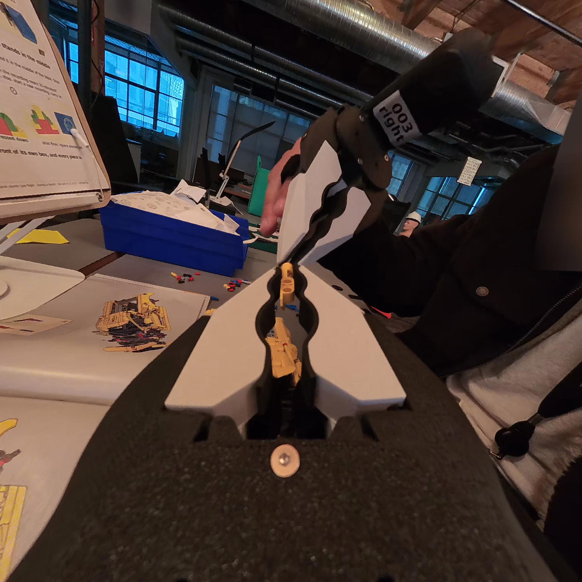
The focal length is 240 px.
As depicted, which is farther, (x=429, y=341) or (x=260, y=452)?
(x=429, y=341)

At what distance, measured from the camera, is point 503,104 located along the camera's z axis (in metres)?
3.208

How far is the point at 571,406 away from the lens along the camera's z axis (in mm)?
269

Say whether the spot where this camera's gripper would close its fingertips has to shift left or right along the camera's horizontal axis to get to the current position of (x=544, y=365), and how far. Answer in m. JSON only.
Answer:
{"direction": "right", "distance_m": 0.320}

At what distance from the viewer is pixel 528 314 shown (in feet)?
1.018

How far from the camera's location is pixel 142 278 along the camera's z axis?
446mm

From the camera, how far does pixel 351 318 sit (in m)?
0.094

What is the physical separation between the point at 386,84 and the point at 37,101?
5603mm

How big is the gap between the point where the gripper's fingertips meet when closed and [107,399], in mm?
204

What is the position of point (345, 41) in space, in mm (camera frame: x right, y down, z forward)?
(647, -2984, 2919)

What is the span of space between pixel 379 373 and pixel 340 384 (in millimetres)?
13

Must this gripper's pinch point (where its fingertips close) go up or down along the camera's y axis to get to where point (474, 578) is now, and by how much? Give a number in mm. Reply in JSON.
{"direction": "down", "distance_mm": 58}

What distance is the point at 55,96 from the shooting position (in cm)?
31.1

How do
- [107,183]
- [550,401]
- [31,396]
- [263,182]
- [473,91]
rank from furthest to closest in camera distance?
[263,182] → [107,183] → [550,401] → [31,396] → [473,91]

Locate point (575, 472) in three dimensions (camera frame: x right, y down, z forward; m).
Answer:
(0.279, 0.178, 0.240)

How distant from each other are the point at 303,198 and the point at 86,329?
29.6 cm

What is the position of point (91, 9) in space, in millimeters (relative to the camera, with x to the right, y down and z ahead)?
(-398, -561, 487)

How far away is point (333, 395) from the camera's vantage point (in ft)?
0.222

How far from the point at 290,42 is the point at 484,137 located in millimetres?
4025

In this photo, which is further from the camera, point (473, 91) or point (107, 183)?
point (107, 183)

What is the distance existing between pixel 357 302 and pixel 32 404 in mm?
606

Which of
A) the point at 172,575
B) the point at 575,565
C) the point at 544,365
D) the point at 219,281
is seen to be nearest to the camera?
the point at 172,575

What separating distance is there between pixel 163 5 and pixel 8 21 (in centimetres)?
607.9

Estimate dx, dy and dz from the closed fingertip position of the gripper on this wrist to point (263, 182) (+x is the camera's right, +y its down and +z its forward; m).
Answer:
(-0.156, -0.608, 1.251)

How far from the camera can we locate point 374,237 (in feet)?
1.129

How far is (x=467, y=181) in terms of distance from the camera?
3383 mm
